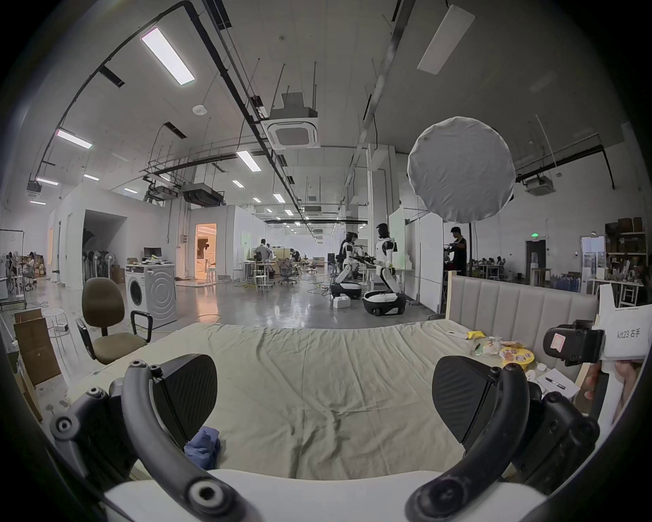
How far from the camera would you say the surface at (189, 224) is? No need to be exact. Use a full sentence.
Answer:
Seen from the camera, the surface at (189, 224) lies at a depth of 6.6 m.
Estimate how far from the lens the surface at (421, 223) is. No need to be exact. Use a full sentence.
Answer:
The surface at (421, 223) sits 3.5 m from the camera.
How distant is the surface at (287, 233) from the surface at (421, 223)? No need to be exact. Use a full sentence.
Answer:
The distance from the surface at (421, 223) to the surface at (287, 233) is 5.4 m.
